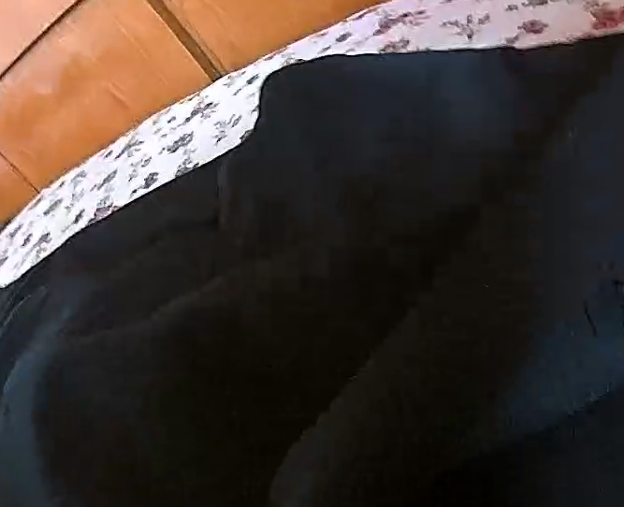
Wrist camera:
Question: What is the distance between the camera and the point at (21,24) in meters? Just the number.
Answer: 0.566

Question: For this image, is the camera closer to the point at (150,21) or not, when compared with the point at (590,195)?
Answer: no

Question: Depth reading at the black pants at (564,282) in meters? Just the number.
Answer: 0.094

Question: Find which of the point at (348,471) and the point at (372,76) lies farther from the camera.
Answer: point at (372,76)

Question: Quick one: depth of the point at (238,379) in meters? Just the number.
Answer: 0.141

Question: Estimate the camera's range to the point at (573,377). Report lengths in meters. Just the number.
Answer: 0.094

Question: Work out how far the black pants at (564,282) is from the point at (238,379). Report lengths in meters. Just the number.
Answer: 0.083

